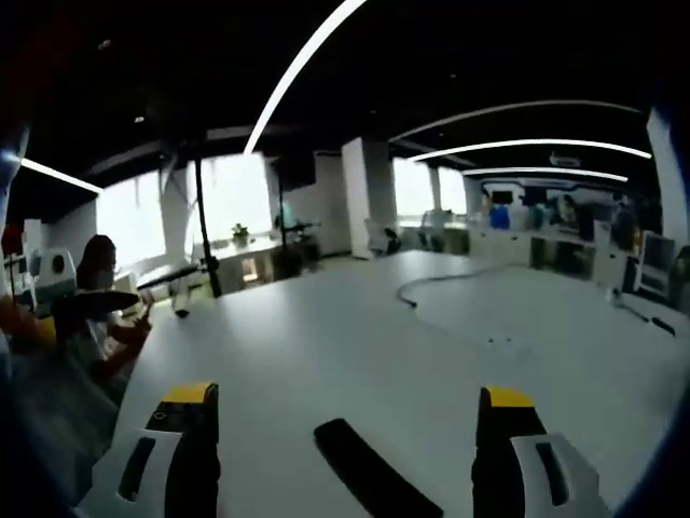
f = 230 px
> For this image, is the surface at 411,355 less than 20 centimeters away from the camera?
nope
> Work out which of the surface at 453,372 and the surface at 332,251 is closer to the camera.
surface at 453,372
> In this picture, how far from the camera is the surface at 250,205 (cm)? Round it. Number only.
358
